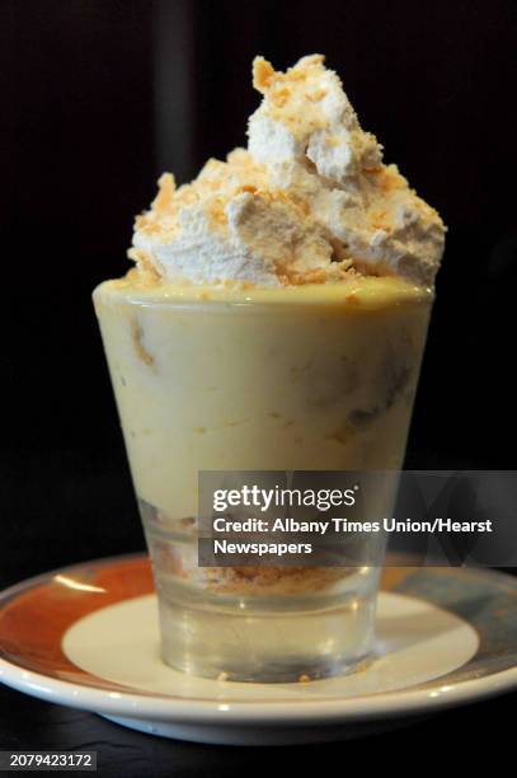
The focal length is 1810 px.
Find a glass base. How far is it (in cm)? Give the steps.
Position in the image: (257, 612)
Endpoints: (158, 589), (371, 642)
Size in the image = √((371 − 158)² + (642 − 589)²) = 219 px
Real size ≈ 5.6 cm
Distance from the camera = focal length × real size / size in the image = 1810 × 5.6 / 219 = 46.3 cm
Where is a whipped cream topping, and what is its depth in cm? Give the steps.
Position in the image: (292, 200)
Endpoints: (135, 225), (407, 182)
Size in the image = √((407 − 135)² + (225 − 182)²) = 275 px
Real size ≈ 6.9 cm
Distance from the camera = focal length × real size / size in the image = 1810 × 6.9 / 275 = 45.4 cm
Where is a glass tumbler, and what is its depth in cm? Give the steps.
Position in the image: (258, 423)
Endpoints: (250, 679), (266, 290)
Size in the image = √((266 − 250)² + (679 − 290)²) = 389 px
Real size ≈ 9.8 cm
Distance from the camera = focal length × real size / size in the image = 1810 × 9.8 / 389 = 45.6 cm
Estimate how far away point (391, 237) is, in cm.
45.2
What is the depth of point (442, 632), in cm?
49.5
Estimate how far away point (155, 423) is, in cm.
46.2
